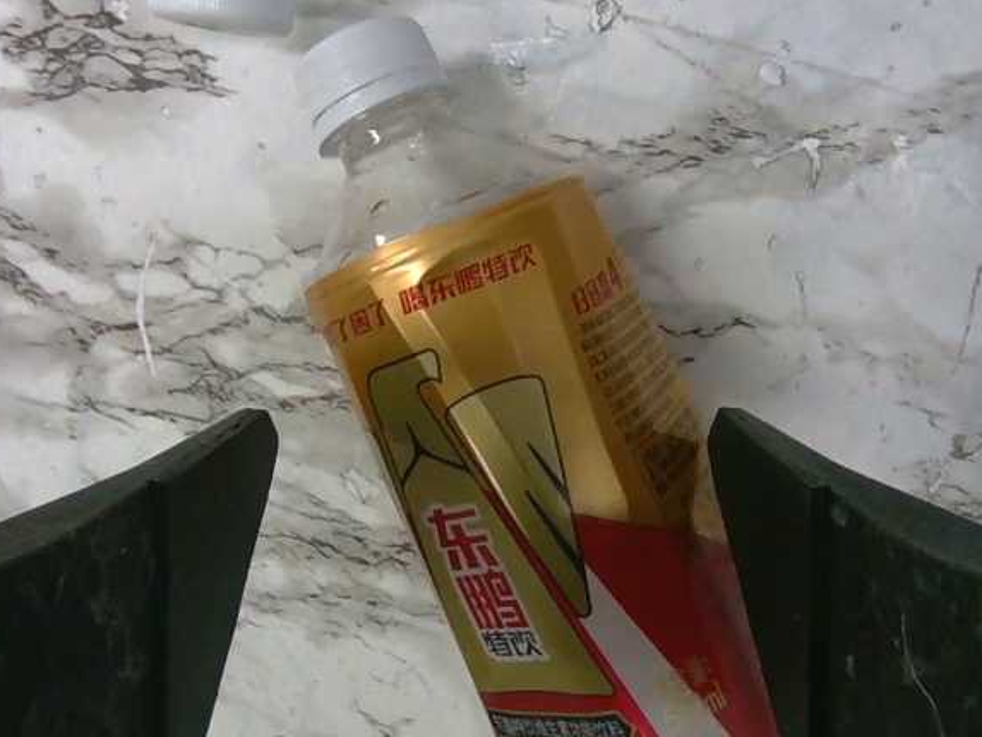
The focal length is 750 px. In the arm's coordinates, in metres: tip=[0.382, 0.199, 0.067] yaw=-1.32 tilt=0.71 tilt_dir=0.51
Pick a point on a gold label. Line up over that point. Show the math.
Gold label: pixel (508, 364)
Spot straight below the gripper: (487, 422)
Error right in the image ~ 0.007 m
Error up in the image ~ 0.017 m
Image right, in the arm's axes = (cos(yaw), sin(yaw)) = (cos(-1.32), sin(-1.32)) = (0.248, -0.969)
Image up, in the arm's axes = (-sin(yaw), cos(yaw)) = (0.969, 0.248)
Move = error right * image right + error up * image up = 0.007 * (0.248, -0.969) + 0.017 * (0.969, 0.248) = (0.018, -0.003) m
Goal = tip + move = (0.382, 0.199) + (0.018, -0.003) = (0.400, 0.196) m
Distance to move = sqrt(0.018**2 + (-0.003)**2) = 0.018 m
Lined up to begin with (within 0.02 m)? 0.018 < 0.02, so yes
